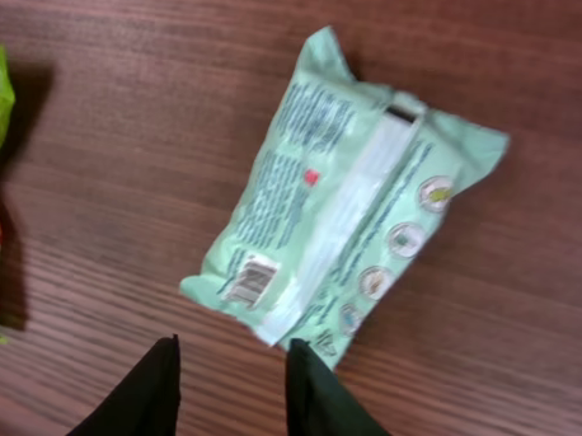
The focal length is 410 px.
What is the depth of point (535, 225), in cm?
16.5
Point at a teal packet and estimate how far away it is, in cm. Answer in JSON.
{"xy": [367, 160], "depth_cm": 14.1}
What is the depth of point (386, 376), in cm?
19.5
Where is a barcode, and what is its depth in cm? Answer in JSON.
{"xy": [257, 272], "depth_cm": 16.6}
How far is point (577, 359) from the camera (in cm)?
17.1
